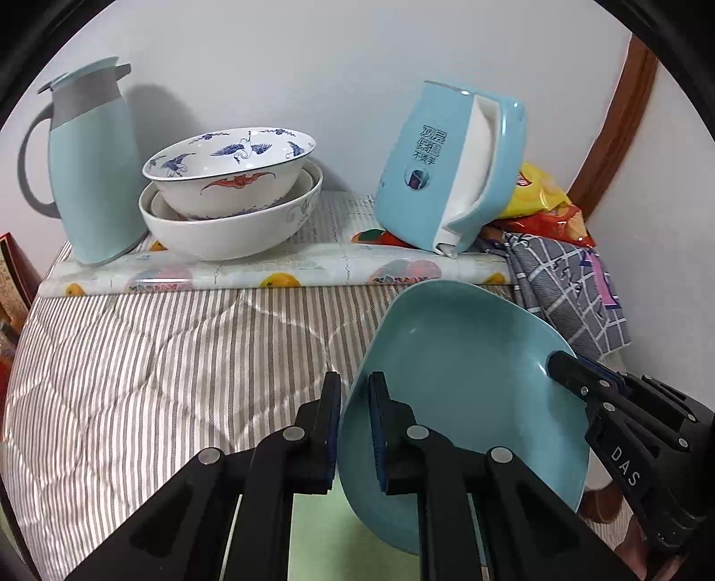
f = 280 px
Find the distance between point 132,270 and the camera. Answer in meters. 0.209 meters from the camera.
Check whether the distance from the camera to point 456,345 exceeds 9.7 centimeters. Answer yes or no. yes
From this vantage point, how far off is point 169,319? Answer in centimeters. Somewhere near 21.1 centimeters.
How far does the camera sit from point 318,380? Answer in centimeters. Roughly 21.0 centimeters from the viewpoint.
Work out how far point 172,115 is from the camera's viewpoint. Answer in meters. Depth: 0.229 meters.
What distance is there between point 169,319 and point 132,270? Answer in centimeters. Estimated: 7.3 centimeters.
